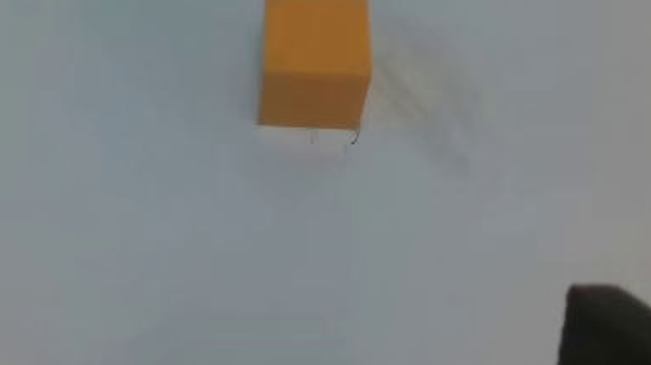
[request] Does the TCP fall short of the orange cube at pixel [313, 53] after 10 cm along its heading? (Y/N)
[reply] Y
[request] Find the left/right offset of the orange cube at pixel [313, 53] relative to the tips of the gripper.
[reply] 3.2 cm to the right
